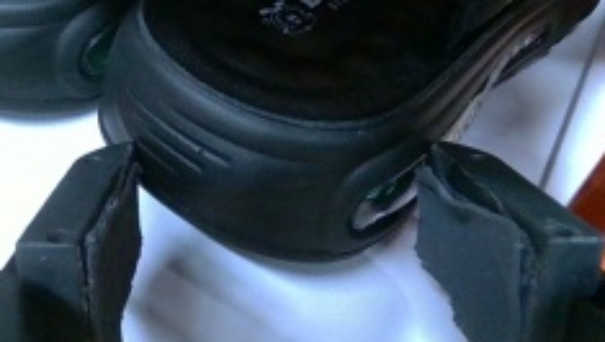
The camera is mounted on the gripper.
At what distance from the camera does the spot at (559, 307) appear? Answer in centimeters. Number only.
7.3

depth of the spot at (171, 111)
Answer in centimeters. Number only.
9.1

How far is the spot at (83, 263) from where the picture was taken? Answer in centimeters. Number only.
6.5

Estimate the distance from the camera to the spot at (467, 201). Answer in centimeters. Number only.
8.4

need distance the spot at (117, 132) to the spot at (109, 155)
Answer in centimeters. Number only.
1.2

So how far away from us is the spot at (109, 155) in this picture? Answer in centimeters. Number only.
8.5

Give me the range from the camera to the spot at (117, 132). Answer in centimeters. Number only.
9.6

